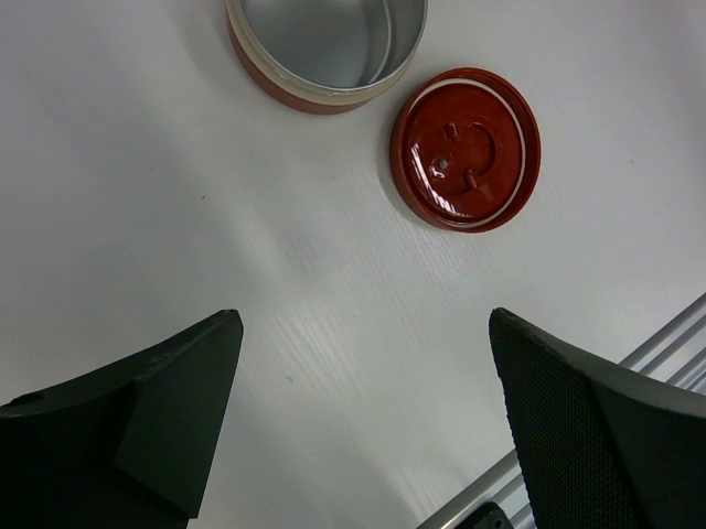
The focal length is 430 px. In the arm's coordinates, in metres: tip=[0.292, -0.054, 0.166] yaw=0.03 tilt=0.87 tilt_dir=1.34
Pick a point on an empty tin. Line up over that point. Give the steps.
Empty tin: pixel (328, 51)
Going straight down, the gripper lands at: (300, 284)
Offset right in the image ≈ 0.020 m
Offset up in the image ≈ 0.154 m
Image right, in the arm's axes = (cos(yaw), sin(yaw)) = (cos(0.03), sin(0.03)) = (1.000, 0.030)
Image up, in the arm's axes = (-sin(yaw), cos(yaw)) = (-0.030, 1.000)
Move = offset right × image right + offset up × image up = 0.020 × (1.000, 0.030) + 0.154 × (-0.030, 1.000) = (0.015, 0.155) m
New position = tip + move = (0.292, -0.054) + (0.015, 0.155) = (0.307, 0.101) m
Distance to move = √(0.015² + 0.155²) = 0.156 m
Lined up before moving (within 0.02 m)? 0.156 ≥ 0.02, so no
